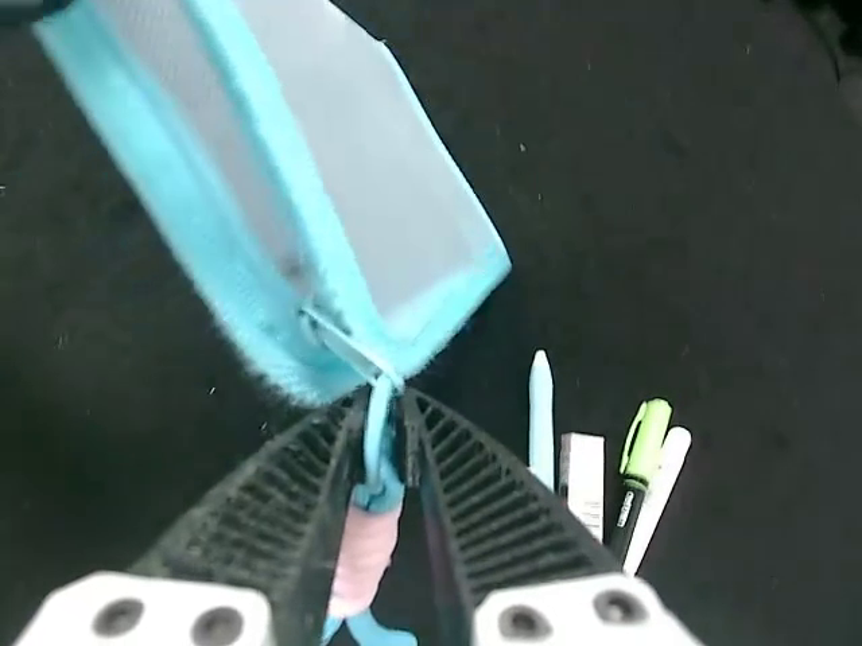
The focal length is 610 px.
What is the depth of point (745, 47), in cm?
38.0
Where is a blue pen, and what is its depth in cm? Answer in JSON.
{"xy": [543, 416], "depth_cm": 29.8}
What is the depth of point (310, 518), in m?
0.092
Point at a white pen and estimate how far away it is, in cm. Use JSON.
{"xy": [664, 493], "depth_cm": 30.0}
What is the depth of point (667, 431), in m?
0.312
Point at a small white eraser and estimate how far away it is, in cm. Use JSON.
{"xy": [582, 478], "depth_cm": 29.1}
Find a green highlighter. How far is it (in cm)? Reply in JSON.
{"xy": [644, 450], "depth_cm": 29.9}
